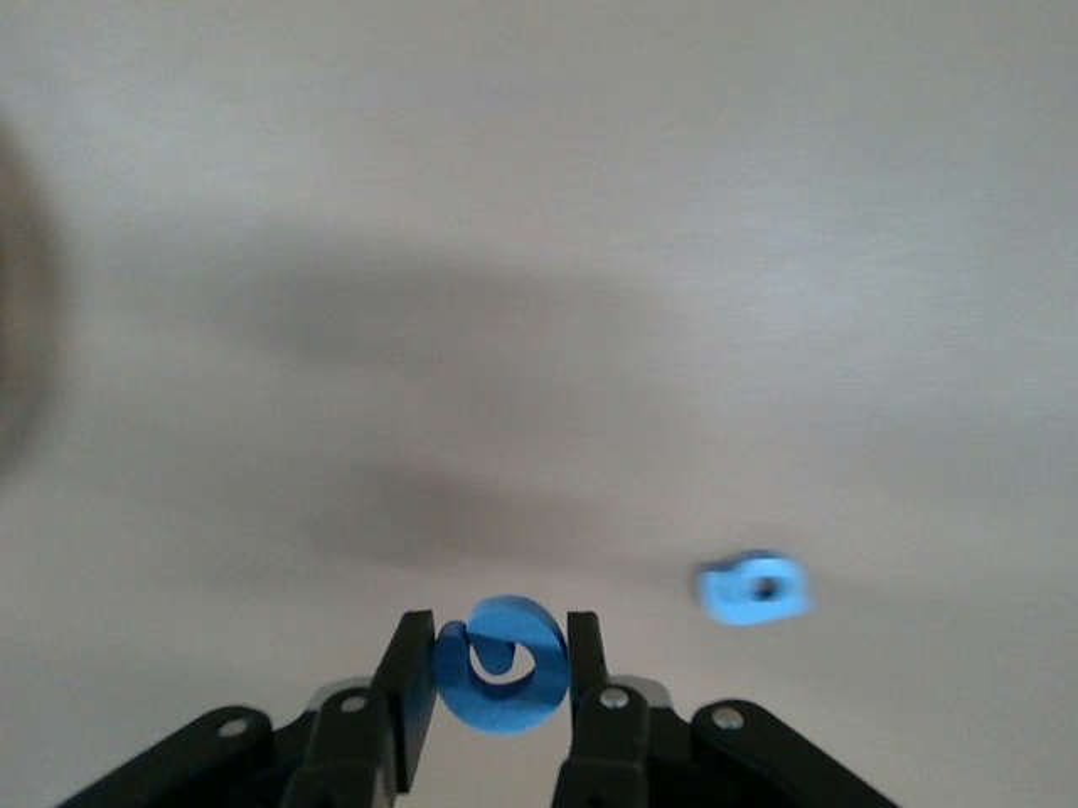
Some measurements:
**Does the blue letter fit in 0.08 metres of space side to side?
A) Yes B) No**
A

